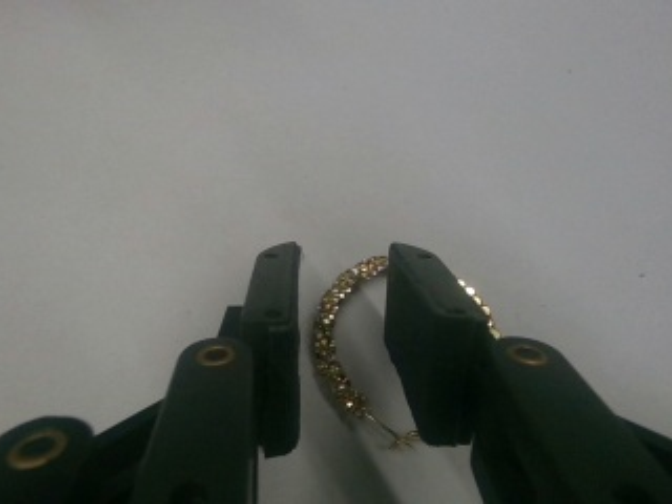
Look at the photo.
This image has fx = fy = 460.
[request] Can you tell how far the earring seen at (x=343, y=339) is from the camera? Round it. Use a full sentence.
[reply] The earring seen at (x=343, y=339) is at a depth of 11 cm.
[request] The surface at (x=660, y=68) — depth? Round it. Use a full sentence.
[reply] From the viewpoint of this photo, the surface at (x=660, y=68) is 18 cm away.
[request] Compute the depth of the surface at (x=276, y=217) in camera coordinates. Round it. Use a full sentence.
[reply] In this image, the depth of the surface at (x=276, y=217) is roughly 13 cm.
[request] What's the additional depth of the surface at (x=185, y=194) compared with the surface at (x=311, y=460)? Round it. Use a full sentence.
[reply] With the surface at (x=311, y=460) set to zero depth, the surface at (x=185, y=194) sits at 3 cm.
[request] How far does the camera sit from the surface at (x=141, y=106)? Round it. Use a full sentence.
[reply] The image puts the surface at (x=141, y=106) at a depth of 14 cm.
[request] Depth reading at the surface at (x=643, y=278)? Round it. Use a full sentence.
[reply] The estimated depth of the surface at (x=643, y=278) from the camera is 13 cm.
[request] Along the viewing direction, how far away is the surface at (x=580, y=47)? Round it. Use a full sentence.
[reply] The distance between the lens and the surface at (x=580, y=47) is 18 cm.
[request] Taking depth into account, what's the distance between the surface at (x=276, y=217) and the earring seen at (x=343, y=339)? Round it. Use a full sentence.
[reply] The Euclidean distance from the surface at (x=276, y=217) to the earring seen at (x=343, y=339) measures 4 cm.
